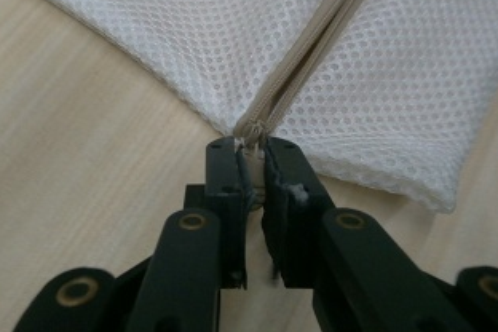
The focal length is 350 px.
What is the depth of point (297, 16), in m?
0.133
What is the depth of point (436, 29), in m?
0.143
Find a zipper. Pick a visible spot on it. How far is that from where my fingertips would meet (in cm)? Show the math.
Where the fingertips would meet: pixel (251, 165), depth ≈ 11.4 cm
Zipper: pixel (315, 55), depth ≈ 13.3 cm
Ahead = object depth − fingertip depth = 13.3 − 11.4 = 1.9 cm
Right of the fingertips ≈ 2.6 cm
Down from the fingertips ≈ -4.1 cm
Distance = √(ahead² + right² + down²) = √(1.9² + 2.6² + (-4.1)²) = 5.2 cm
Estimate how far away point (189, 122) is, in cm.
14.0
